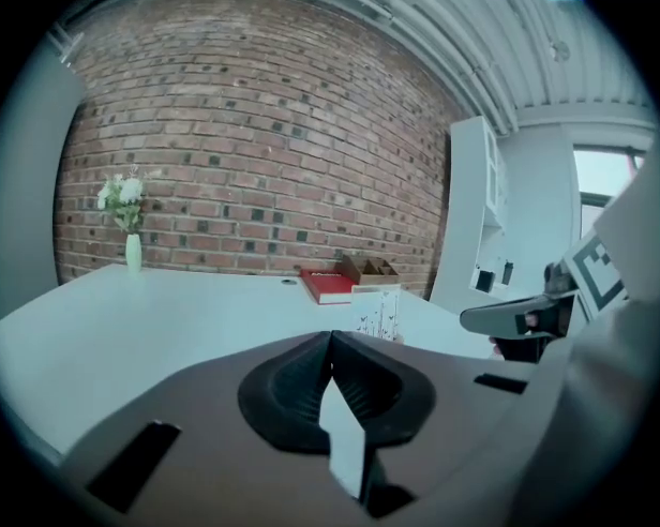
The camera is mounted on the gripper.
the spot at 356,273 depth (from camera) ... 58 cm
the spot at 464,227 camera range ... 83 cm
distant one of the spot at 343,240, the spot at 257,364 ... the spot at 343,240
